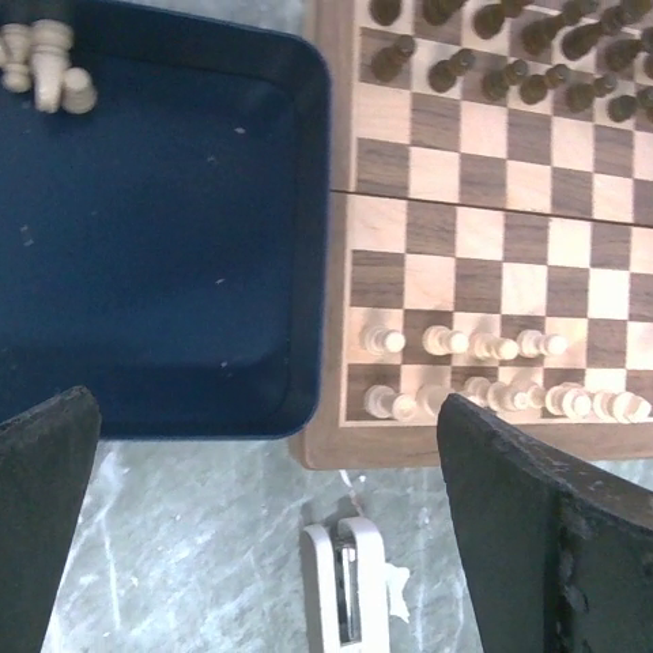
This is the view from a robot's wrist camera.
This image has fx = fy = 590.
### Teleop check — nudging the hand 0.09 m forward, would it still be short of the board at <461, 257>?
yes

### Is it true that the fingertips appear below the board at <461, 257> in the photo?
yes

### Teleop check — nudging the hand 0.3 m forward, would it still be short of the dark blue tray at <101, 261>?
no

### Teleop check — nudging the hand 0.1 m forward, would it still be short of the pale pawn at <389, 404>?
no

